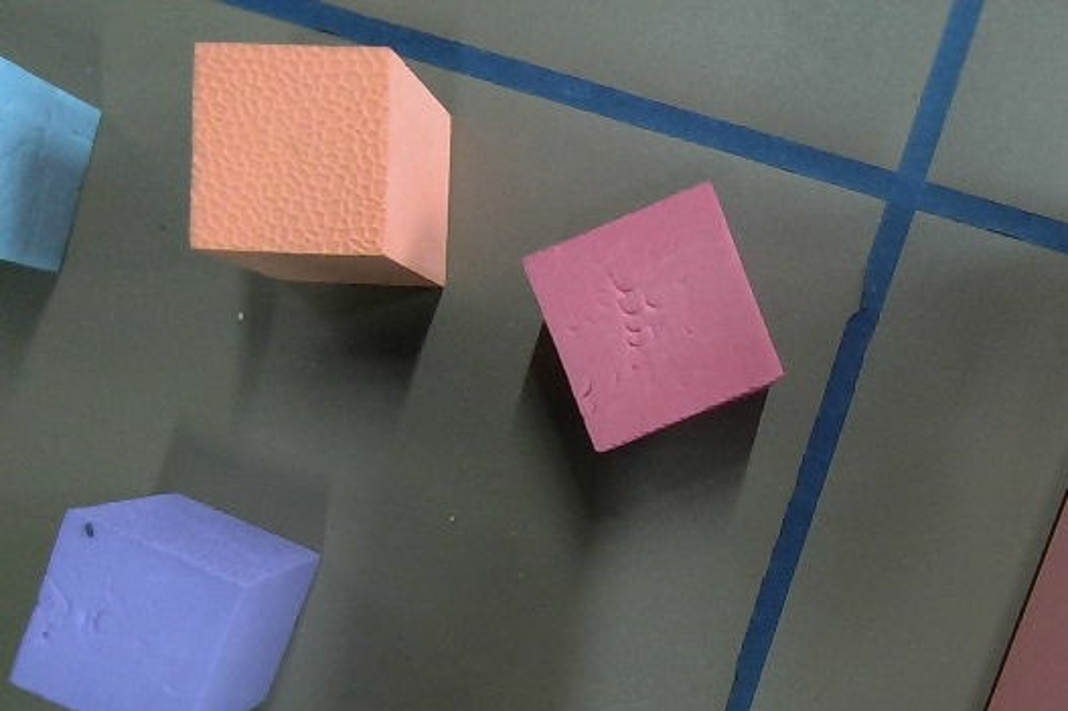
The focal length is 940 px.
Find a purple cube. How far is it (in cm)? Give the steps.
Pixel: (165, 618)
Opposite edges: (49, 571), (277, 666)
Size in pixels = √((277 − 49)² + (666 − 571)²) = 247 px
Physical size ≈ 8.0 cm
Depth = focal length × physical size / size in pixels = 940 × 8.0 / 247 = 30.4 cm
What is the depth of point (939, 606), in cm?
33.1
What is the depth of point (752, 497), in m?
0.33
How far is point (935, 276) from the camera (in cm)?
32.3
